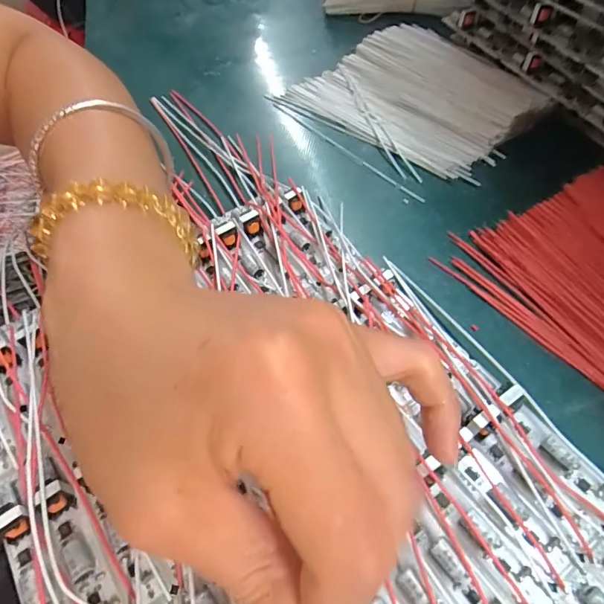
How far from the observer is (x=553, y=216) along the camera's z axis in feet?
0.74

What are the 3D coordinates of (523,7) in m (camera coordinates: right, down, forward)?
(0.137, -0.182, 0.269)

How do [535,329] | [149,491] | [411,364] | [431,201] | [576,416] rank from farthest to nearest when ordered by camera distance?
[431,201] > [535,329] > [576,416] > [411,364] > [149,491]

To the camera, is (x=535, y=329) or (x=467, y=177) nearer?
(x=535, y=329)

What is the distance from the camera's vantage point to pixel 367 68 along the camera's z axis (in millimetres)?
325

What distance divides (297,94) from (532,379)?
0.26 meters

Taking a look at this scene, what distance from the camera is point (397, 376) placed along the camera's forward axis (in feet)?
0.44

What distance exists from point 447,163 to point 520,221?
2.33 inches

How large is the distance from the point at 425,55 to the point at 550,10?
0.274 ft

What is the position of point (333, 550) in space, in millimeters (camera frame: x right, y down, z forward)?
(6, 46, 81)

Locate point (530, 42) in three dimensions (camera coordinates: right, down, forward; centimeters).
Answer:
(14.6, -16.6, 27.9)

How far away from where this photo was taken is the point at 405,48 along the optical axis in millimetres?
325

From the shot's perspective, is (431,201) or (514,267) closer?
(514,267)

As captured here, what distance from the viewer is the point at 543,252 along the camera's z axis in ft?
0.71

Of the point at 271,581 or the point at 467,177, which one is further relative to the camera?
the point at 467,177

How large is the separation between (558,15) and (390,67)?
107 mm

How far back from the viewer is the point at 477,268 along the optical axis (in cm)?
22.3

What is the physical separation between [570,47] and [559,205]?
0.11 meters

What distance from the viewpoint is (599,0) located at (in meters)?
0.23

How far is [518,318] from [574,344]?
25 mm

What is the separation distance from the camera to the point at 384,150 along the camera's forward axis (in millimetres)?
282

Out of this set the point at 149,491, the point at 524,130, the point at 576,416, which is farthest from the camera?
the point at 524,130

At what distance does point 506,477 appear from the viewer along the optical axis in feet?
0.55
